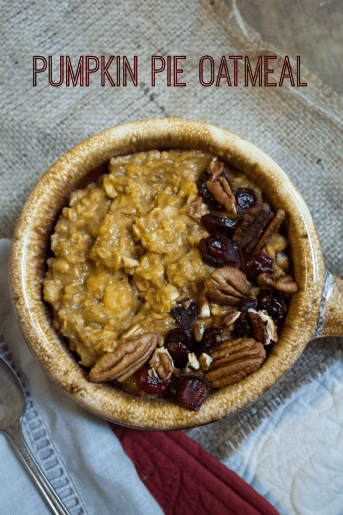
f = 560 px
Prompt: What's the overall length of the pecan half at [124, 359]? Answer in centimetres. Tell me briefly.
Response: close to 3.2 centimetres

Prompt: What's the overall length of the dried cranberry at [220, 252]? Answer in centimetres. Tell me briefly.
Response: close to 1.9 centimetres

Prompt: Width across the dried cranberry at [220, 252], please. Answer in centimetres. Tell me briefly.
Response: Probably around 1.3 centimetres.

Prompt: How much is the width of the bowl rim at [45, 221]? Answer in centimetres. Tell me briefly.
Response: roughly 13.0 centimetres

